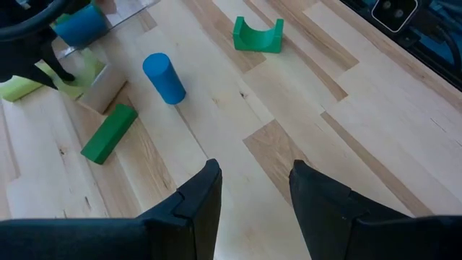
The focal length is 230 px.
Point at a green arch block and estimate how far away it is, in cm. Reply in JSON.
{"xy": [253, 40], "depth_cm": 30.4}
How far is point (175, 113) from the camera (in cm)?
28.7
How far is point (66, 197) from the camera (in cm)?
26.1
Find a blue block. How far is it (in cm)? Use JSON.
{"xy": [82, 27], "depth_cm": 32.7}
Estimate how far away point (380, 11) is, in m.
0.281
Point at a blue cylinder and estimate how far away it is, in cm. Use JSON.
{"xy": [157, 67], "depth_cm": 24.0}
